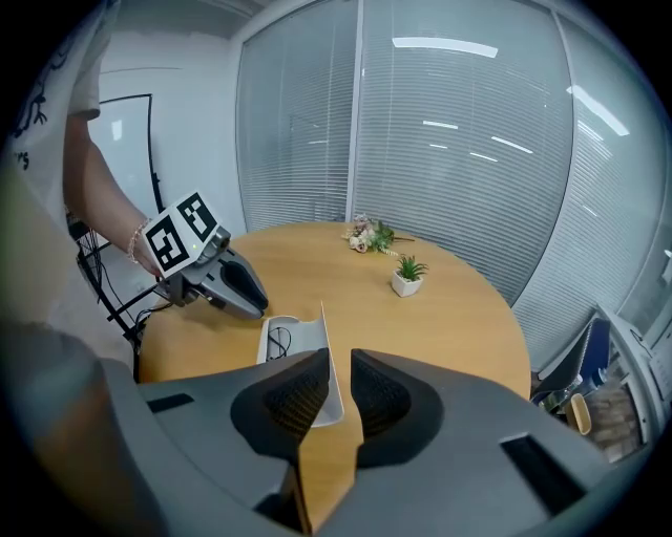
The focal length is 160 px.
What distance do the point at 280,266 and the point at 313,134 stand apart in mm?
879

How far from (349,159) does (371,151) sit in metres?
0.12

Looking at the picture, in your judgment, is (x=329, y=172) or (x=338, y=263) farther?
(x=329, y=172)

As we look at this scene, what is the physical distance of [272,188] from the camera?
1093 millimetres

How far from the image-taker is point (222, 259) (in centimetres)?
21.2

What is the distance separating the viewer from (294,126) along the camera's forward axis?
2.609ft

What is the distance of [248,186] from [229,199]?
9.01 inches

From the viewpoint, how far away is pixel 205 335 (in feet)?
0.73

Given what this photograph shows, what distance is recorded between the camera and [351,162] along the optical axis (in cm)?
74.8

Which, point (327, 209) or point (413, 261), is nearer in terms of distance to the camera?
point (413, 261)

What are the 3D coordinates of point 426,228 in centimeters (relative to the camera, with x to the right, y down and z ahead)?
(45.0, -21.2, 72.2)

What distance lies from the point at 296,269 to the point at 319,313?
0.577 ft

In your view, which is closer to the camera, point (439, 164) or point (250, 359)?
point (250, 359)

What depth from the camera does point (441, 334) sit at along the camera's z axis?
0.25m

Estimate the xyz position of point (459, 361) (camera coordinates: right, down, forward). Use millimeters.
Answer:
(202, 151, 202)

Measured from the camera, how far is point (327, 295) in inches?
13.36

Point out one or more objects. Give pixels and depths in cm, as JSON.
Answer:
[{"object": "case", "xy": [294, 340], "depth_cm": 23.5}]

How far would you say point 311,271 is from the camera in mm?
420
